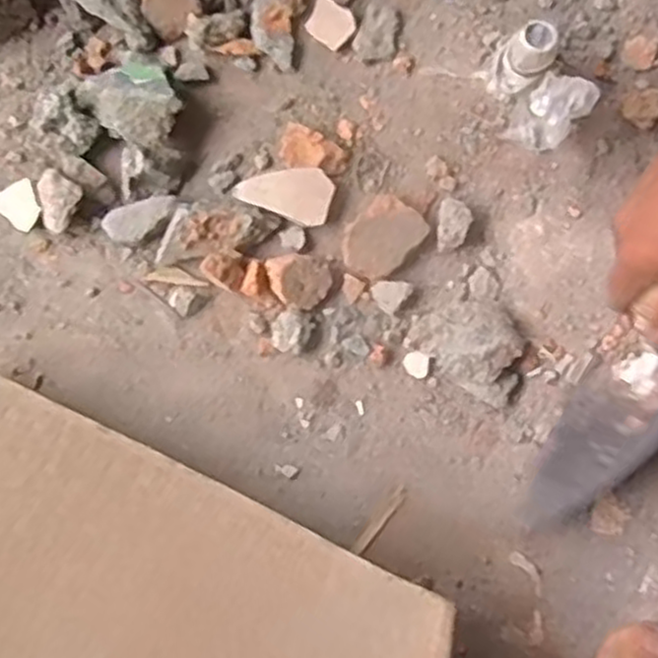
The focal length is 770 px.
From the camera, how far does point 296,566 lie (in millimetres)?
458

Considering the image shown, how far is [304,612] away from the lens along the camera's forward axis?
0.45 m

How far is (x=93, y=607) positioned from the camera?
483mm

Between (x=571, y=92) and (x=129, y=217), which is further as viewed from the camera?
(x=129, y=217)

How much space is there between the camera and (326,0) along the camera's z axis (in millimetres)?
559

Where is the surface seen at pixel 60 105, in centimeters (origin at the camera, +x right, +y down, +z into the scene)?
(-19.3, -16.1, 55.0)

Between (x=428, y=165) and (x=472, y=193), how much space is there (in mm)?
38

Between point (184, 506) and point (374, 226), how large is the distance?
227 millimetres

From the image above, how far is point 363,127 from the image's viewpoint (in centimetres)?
57.1

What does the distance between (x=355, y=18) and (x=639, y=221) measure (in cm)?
27.4

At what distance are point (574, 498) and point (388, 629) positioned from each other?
14.1cm

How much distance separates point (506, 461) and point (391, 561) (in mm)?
104

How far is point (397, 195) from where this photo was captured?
1.867ft

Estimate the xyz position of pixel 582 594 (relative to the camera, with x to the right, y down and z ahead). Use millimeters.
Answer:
(165, 172, 508)

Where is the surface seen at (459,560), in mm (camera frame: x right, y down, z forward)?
(86, 152, 514)

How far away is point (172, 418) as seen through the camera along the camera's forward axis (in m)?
0.54

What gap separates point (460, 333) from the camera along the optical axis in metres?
0.53

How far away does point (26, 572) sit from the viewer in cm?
49.4

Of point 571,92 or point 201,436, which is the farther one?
point 201,436

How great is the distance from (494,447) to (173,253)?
0.26m

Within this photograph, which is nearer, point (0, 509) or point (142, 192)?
point (0, 509)
